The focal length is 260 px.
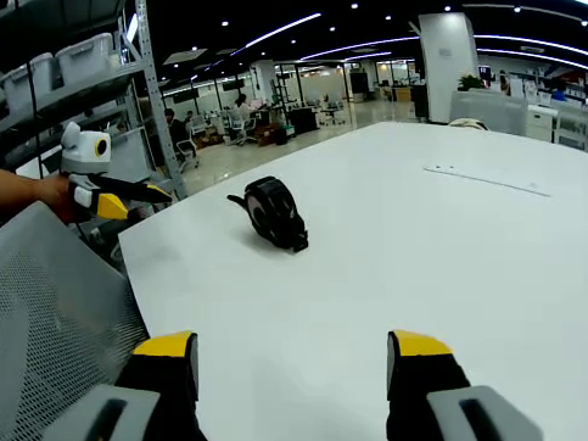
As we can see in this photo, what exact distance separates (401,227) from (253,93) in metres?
5.885

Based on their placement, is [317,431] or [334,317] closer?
[317,431]

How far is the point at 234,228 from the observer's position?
0.427 metres

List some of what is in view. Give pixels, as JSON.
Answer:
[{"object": "metal shelving rack", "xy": [80, 94]}]

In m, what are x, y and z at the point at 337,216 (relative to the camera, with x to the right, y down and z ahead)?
(0.068, -0.006, 0.398)

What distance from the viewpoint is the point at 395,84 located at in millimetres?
4952

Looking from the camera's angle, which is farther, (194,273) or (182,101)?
(182,101)

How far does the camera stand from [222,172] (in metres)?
3.621

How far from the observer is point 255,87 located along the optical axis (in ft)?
17.243

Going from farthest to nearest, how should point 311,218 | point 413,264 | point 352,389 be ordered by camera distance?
point 311,218 > point 413,264 > point 352,389

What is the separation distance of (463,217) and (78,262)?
21.13 inches

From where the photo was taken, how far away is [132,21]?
2.031 metres

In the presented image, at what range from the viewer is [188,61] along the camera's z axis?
459.9 centimetres

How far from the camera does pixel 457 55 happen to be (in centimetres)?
339.6

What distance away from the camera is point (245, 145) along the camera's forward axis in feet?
16.541

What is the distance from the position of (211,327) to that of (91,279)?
0.179 meters

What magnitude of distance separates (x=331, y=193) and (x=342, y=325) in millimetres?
305

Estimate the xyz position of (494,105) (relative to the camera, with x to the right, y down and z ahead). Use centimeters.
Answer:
(95.1, -53.4, 85.1)
